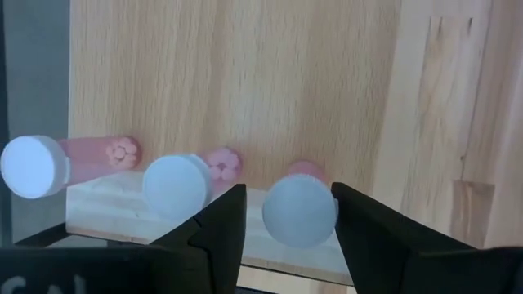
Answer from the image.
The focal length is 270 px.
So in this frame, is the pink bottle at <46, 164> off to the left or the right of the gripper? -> Left.
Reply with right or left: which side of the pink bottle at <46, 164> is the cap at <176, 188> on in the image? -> Right.
